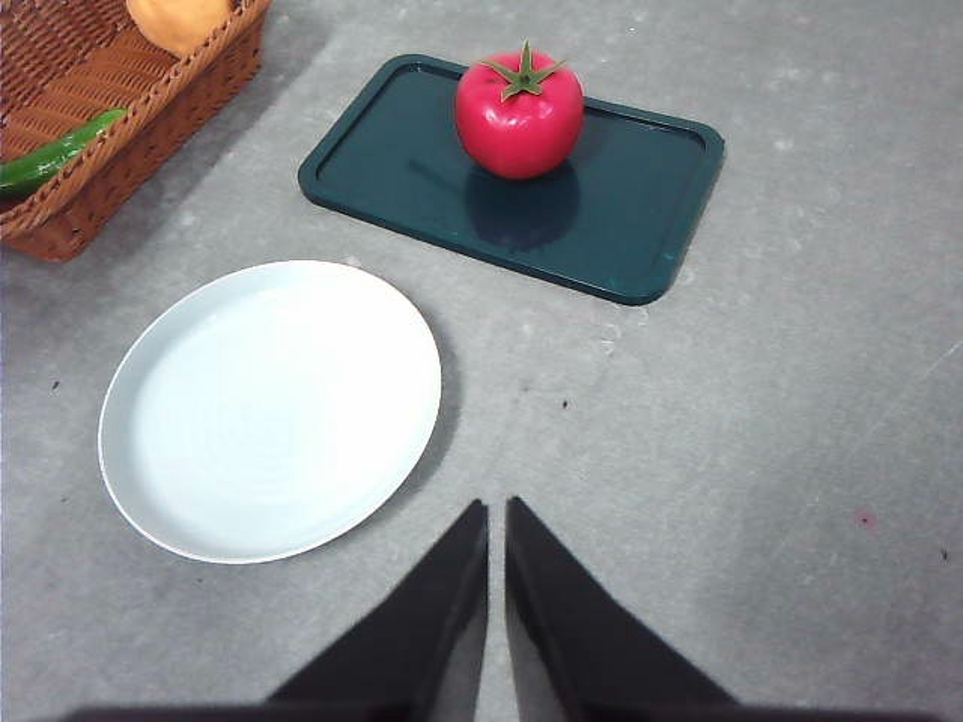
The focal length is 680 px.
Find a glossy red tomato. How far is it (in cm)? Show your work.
Location: (519, 115)
Endpoints: (459, 138), (581, 89)
Apparent span = √((581 − 459)² + (138 − 89)²) = 131 px
Physical span ≈ 8.2 cm
Distance from the camera = focal length × physical span ÷ apparent span = 680 × 8.2 ÷ 131 = 42.6 cm
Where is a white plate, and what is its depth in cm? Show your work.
Location: (273, 408)
Endpoints: (121, 510), (419, 312)
Apparent span = √((419 − 121)² + (510 − 312)²) = 358 px
Physical span ≈ 18.3 cm
Distance from the camera = focal length × physical span ÷ apparent span = 680 × 18.3 ÷ 358 = 34.8 cm
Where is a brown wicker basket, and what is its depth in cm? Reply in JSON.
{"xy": [106, 91], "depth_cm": 53.0}
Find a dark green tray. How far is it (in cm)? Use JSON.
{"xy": [632, 197], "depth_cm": 44.9}
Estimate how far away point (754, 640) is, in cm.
31.1
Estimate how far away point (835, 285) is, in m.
0.411
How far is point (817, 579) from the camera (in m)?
0.323
